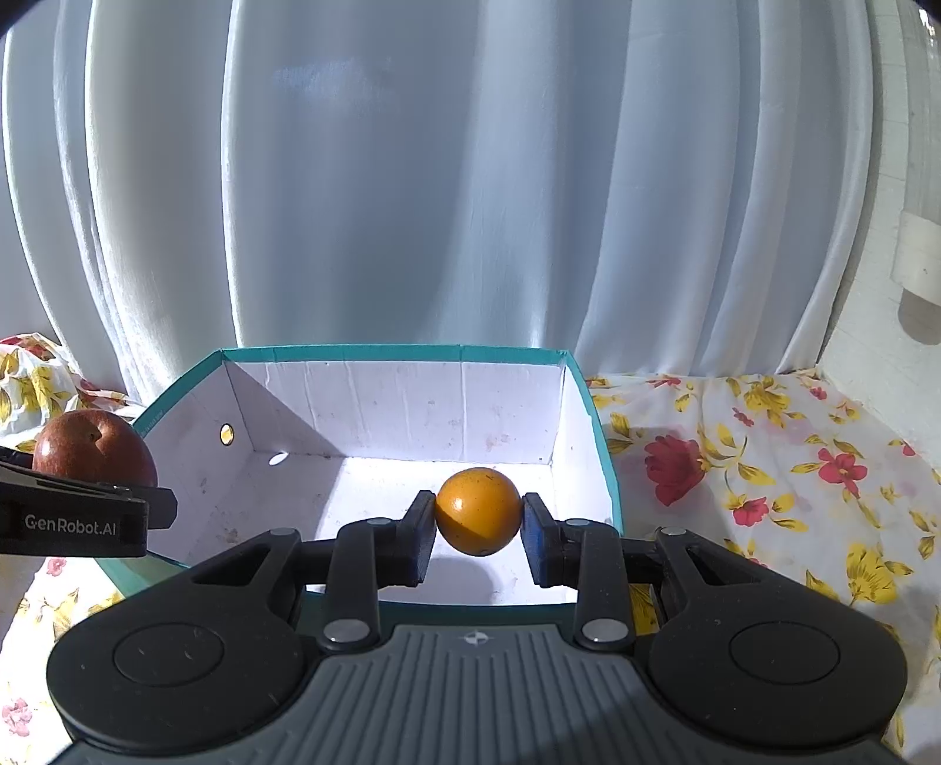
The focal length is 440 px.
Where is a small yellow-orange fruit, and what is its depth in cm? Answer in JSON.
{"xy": [478, 508], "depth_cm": 12.2}
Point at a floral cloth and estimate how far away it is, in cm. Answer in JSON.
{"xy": [776, 468], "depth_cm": 34.0}
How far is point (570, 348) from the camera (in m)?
0.45
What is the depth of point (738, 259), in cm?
39.5
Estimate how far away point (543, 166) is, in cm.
33.7
